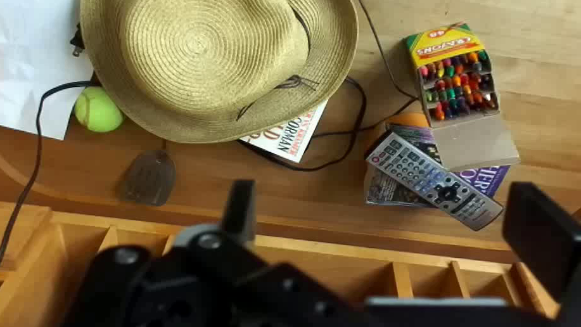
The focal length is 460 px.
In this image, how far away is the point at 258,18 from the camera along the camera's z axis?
47.2cm

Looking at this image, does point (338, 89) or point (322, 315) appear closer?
point (322, 315)

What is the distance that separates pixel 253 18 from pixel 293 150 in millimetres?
198

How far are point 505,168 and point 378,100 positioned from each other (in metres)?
0.185

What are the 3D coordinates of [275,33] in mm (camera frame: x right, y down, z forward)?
(-15, -134, 471)

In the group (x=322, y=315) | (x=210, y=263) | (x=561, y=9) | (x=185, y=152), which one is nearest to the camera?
(x=322, y=315)

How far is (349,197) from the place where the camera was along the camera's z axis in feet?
2.381

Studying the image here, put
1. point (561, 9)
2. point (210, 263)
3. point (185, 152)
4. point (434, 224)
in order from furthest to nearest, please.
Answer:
point (434, 224), point (185, 152), point (561, 9), point (210, 263)

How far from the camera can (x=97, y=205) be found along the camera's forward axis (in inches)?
28.83

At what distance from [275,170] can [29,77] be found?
0.353 meters

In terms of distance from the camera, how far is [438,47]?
0.522 metres

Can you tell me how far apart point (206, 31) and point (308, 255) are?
28.8cm

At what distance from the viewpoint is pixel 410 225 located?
2.487ft

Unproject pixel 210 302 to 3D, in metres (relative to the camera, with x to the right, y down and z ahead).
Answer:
(-0.020, 0.035, 0.117)

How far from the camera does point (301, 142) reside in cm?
61.1

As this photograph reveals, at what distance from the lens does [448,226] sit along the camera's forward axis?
0.755 metres

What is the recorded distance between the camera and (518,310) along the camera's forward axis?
0.096 m

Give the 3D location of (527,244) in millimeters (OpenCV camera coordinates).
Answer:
(73, 25, 145)

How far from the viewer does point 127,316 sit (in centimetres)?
9.1

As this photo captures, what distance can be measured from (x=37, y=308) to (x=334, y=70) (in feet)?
1.432

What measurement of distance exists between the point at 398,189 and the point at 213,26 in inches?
12.31

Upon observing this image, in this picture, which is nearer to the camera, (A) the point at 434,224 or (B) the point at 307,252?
(B) the point at 307,252

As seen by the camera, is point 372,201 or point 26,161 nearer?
point 372,201
